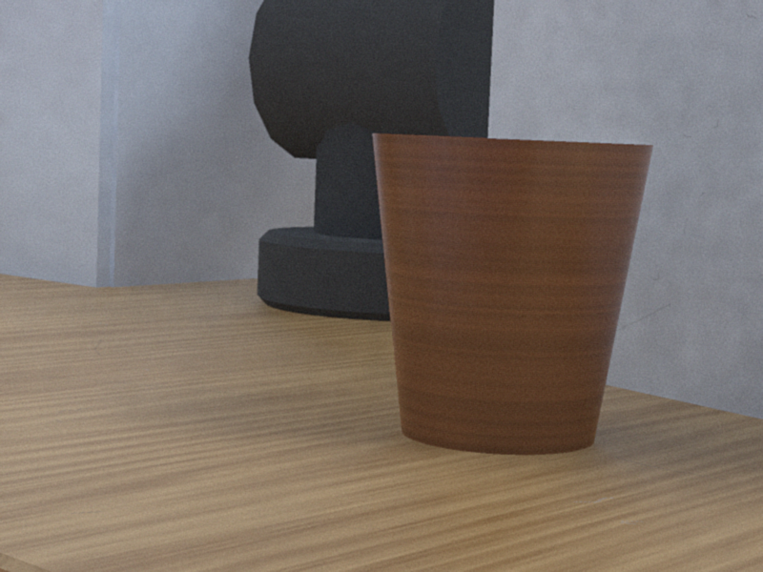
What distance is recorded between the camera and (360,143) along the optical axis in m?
0.72

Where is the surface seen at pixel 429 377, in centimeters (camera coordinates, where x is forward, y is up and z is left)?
(41.6, -2.4, -1.3)

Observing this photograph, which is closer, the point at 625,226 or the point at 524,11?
the point at 625,226

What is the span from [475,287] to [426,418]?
0.135 ft

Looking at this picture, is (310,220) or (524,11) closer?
(524,11)

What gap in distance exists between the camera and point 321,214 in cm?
73.6

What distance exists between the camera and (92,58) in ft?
2.58

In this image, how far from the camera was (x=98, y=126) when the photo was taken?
0.79 m

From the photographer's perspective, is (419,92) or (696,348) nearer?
(696,348)

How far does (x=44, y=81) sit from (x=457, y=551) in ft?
1.82

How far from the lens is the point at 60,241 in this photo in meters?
0.81

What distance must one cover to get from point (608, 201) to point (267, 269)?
0.34 meters

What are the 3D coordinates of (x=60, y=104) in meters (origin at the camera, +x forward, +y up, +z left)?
(0.803, 0.094, 0.166)

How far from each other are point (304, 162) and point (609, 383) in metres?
0.39

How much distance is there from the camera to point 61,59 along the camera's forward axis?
80.1 cm

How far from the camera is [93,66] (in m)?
0.79

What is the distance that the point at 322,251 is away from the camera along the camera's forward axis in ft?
2.29

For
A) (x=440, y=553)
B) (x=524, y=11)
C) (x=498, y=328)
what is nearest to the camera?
(x=440, y=553)

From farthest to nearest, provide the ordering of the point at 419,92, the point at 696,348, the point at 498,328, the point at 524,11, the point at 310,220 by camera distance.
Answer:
the point at 310,220, the point at 419,92, the point at 524,11, the point at 696,348, the point at 498,328

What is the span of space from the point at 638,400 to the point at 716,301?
41mm

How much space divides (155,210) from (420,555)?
52.7 centimetres

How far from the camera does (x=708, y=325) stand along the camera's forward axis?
0.50 metres

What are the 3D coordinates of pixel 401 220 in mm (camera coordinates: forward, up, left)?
(415, 17, -5)
